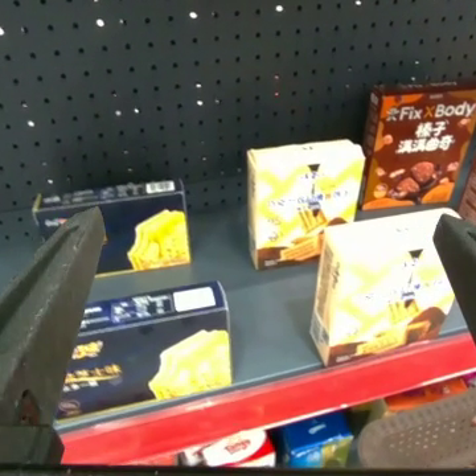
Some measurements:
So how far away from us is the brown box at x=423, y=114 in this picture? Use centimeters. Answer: The depth is 55.8 centimetres.
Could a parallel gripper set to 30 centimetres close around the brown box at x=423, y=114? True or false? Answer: True.
